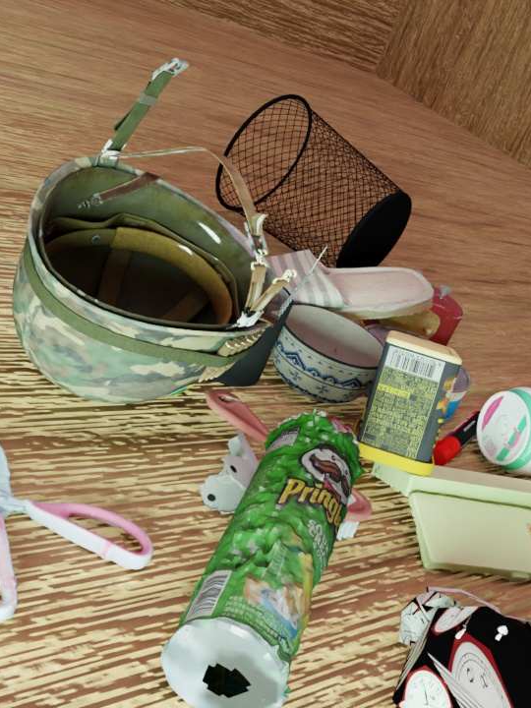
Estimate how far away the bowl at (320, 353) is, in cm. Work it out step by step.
Edges: (278, 337), (374, 377)
Real span ~ 10.4 cm
Span in pixels = sqrt((374 - 278)**2 + (377 - 337)**2) = 104 px
Focal length ~ 900 px
Distance from the camera = focal length * real span / span in pixels = 900 * 10.4 / 104 = 90.0 cm
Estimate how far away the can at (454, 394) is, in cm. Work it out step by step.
Edges: (371, 323), (452, 419)
Real span ~ 13.5 cm
Span in pixels = sqrt((452 - 371)**2 + (419 - 323)**2) = 126 px
Distance from the camera = focal length * real span / span in pixels = 900 * 13.5 / 126 = 96.4 cm
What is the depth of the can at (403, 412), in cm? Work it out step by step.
Edges: (426, 340), (391, 466)
Real span ~ 11.6 cm
Span in pixels = sqrt((426 - 391)**2 + (466 - 340)**2) = 131 px
Distance from the camera = focal length * real span / span in pixels = 900 * 11.6 / 131 = 79.7 cm
